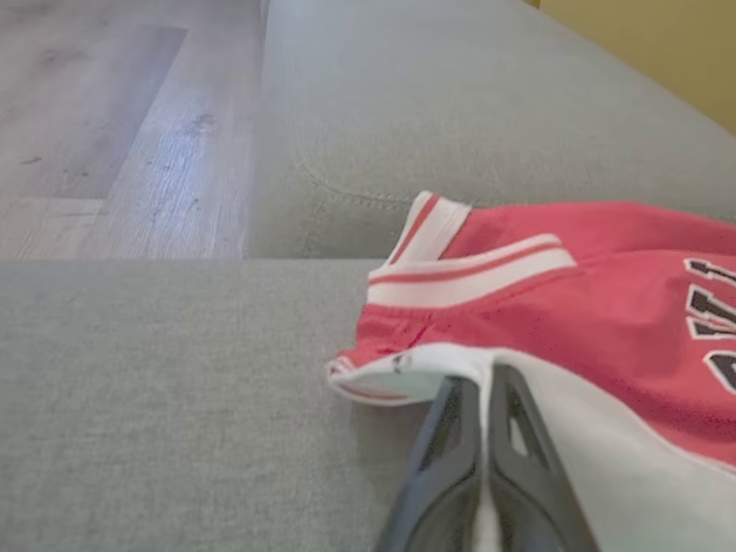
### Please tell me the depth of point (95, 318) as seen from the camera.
~9.2 in.

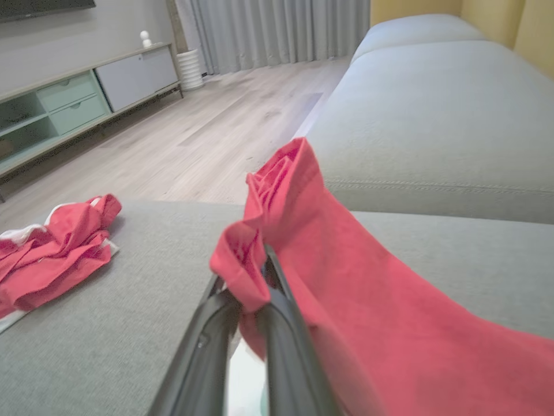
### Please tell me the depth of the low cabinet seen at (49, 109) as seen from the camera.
~65.3 in.

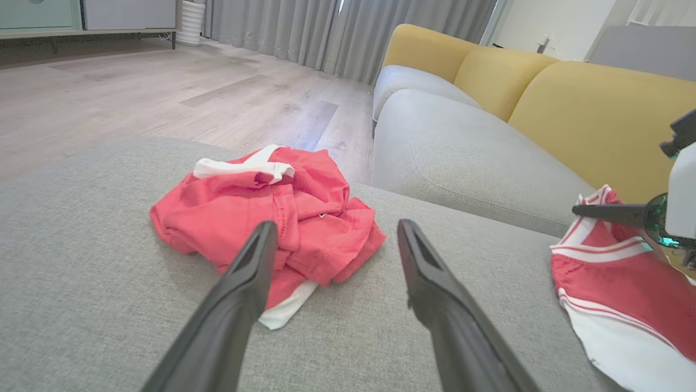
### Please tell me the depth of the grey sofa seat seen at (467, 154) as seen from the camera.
~27.9 in.

